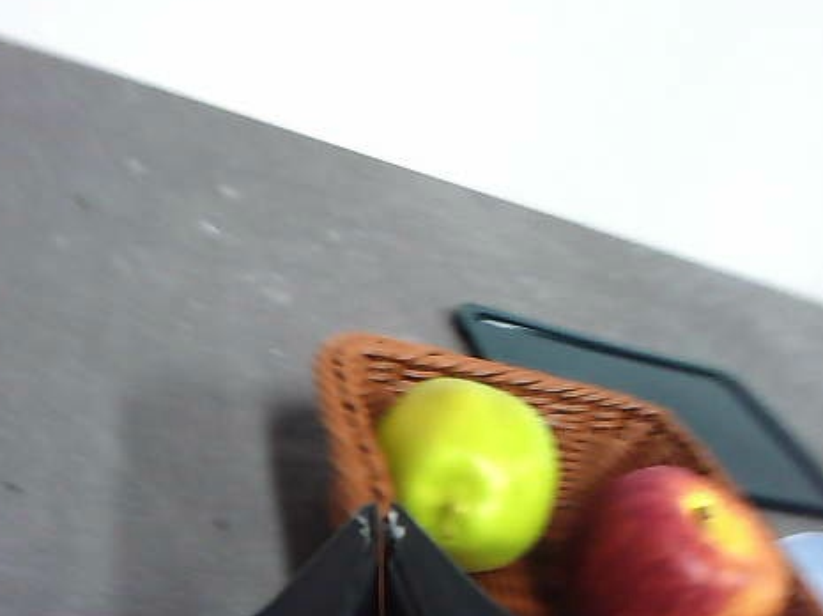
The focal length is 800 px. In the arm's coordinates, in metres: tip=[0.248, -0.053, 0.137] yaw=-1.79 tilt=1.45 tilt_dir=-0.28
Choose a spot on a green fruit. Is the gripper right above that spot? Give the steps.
Green fruit: pixel (471, 471)
Spot straight below the gripper: below the picture
Gap right in the picture ≈ 0.054 m
Gap up in the picture ≈ 0.111 m
Picture right, in the arm's axes = (cos(yaw), sin(yaw)) = (cos(-1.79), sin(-1.79)) = (-0.217, -0.976)
Picture up, in the arm's axes = (-sin(yaw), cos(yaw)) = (0.976, -0.217)
Move = gap right × picture right + gap up × picture up = 0.054 × (-0.217, -0.976) + 0.111 × (0.976, -0.217) = (0.097, -0.077) m
Target = tip + move = (0.248, -0.053) + (0.097, -0.077) = (0.345, -0.130) m
Distance to move = √(0.097² + (-0.077)²) = 0.124 m
Lined up (within 0.02 m)? 0.124 ≥ 0.02, so no
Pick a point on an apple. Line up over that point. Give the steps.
Apple: pixel (676, 569)
Spot straight below the gripper: below the picture
Gap right in the picture ≈ 0.129 m
Gap up in the picture ≈ 0.101 m
Picture right, in the arm's axes = (cos(yaw), sin(yaw)) = (cos(-1.79), sin(-1.79)) = (-0.217, -0.976)
Picture up, in the arm's axes = (-sin(yaw), cos(yaw)) = (0.976, -0.217)
Move = gap right × picture right + gap up × picture up = 0.129 × (-0.217, -0.976) + 0.101 × (0.976, -0.217) = (0.071, -0.148) m
Target = tip + move = (0.248, -0.053) + (0.071, -0.148) = (0.319, -0.201) m
Distance to move = √(0.071² + (-0.148)²) = 0.164 m
Lined up to begin with (within 0.02 m)? 0.164 ≥ 0.02, so no
